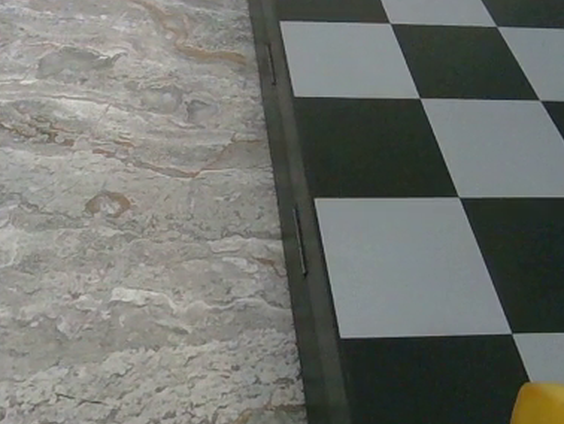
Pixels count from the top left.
shallower of the spot at pixel (402,269) and the chessboard at pixel (458,106) ... The spot at pixel (402,269)
real distance the spot at pixel (257,372) to the chessboard at pixel (458,106) ... 10.1 cm
the spot at pixel (5,196) camera distance ... 18.9 cm
true distance the spot at pixel (5,196) to the spot at pixel (329,70) ... 11.6 cm
camera range to the spot at pixel (329,70) ... 18.9 cm
the spot at pixel (533,244) → the spot at pixel (530,97) length ... 6.1 cm
